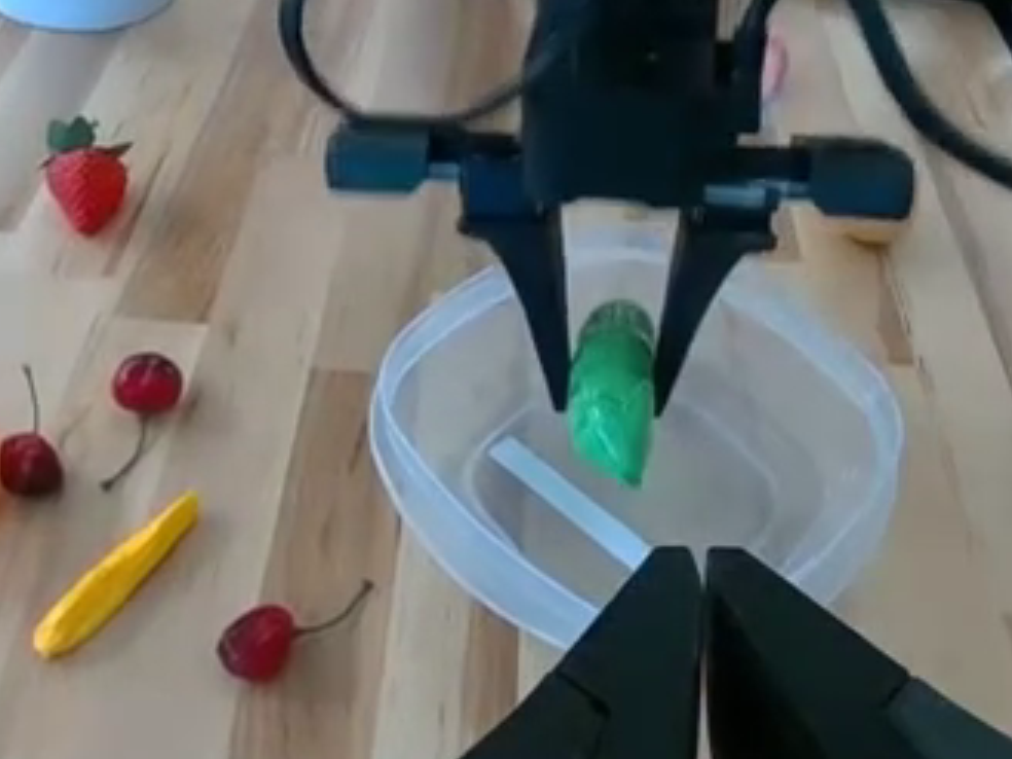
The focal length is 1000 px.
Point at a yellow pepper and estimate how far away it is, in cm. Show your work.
Location: (115, 572)
Endpoints: (40, 654), (197, 497)
Size in the image = √((197 − 40)² + (654 − 497)²) = 222 px
Physical size ≈ 6.9 cm
Depth = focal length × physical size / size in the image = 1000 × 6.9 / 222 = 31.1 cm
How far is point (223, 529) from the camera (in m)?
0.35
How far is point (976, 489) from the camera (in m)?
0.42
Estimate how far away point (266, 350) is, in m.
0.41
